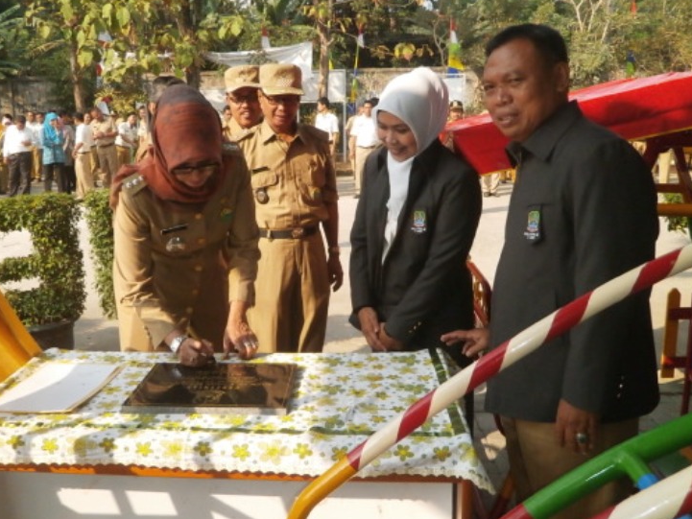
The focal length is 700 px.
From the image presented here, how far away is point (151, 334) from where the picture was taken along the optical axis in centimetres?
238

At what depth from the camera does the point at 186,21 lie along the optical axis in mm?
4478

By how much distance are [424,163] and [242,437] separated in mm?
1273

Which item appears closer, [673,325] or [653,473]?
[653,473]

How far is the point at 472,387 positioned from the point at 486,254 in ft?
21.9

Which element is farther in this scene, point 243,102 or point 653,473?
point 243,102

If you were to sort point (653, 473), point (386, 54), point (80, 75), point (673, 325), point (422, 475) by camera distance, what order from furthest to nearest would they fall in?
point (386, 54)
point (80, 75)
point (673, 325)
point (422, 475)
point (653, 473)

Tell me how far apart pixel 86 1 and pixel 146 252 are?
86.3 inches

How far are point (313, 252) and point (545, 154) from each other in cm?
202

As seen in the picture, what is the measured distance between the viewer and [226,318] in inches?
114

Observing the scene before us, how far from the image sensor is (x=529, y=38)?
1815mm

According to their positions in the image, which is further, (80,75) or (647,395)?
(80,75)

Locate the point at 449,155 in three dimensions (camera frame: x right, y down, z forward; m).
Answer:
(0.39, -0.39, 2.62)

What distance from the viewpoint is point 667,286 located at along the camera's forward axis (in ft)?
20.7

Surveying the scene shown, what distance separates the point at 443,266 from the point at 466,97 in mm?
18650

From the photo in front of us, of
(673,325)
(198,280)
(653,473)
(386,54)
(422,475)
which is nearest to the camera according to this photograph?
(653,473)

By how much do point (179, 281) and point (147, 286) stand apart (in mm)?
251

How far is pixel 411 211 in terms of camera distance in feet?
8.49

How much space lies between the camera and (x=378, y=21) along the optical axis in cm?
2498

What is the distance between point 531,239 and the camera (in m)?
1.84

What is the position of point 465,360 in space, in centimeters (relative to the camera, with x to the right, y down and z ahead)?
(49, 42, 288)

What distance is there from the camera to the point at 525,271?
6.16 feet

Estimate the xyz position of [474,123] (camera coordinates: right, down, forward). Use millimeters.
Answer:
(537, -569, 2914)
